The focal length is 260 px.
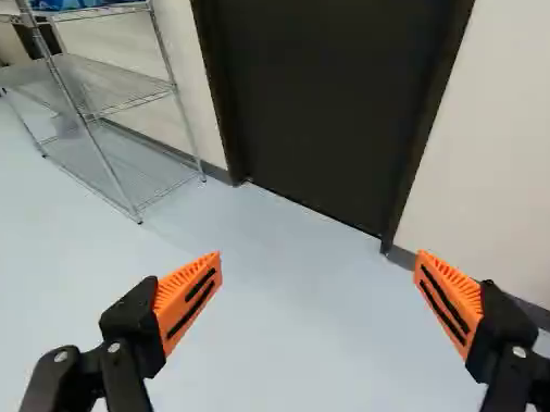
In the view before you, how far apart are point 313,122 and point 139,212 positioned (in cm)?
102.0

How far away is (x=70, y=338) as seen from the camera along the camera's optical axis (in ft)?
3.270

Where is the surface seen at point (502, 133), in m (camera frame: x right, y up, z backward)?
(0.596, 0.192, -0.599)

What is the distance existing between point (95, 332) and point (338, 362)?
85.1 cm

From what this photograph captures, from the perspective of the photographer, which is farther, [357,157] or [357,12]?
[357,157]

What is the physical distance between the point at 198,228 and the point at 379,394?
1.025 meters

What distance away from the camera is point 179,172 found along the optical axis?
1736 millimetres

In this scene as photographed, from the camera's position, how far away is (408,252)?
104.0 cm

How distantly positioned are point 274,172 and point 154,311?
1308mm

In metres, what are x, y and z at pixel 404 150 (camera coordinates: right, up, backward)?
(0.465, 0.200, -0.873)

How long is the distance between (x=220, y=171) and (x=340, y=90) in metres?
0.934

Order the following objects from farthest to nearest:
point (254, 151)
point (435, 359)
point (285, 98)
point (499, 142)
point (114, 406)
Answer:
point (254, 151) > point (285, 98) > point (435, 359) > point (499, 142) > point (114, 406)

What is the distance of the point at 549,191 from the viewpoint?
0.599 m

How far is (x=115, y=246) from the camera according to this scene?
1.313m

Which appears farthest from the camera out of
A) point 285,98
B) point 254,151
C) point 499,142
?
point 254,151

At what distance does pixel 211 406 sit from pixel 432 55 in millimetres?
1190

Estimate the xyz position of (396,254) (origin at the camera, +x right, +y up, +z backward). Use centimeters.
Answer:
(53.1, -21.5, -108.4)

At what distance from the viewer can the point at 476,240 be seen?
0.814m

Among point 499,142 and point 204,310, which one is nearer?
point 499,142

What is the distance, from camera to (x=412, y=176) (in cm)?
83.6

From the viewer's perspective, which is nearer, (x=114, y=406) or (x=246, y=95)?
(x=114, y=406)

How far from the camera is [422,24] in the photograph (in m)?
0.639

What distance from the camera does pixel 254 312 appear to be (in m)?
1.006
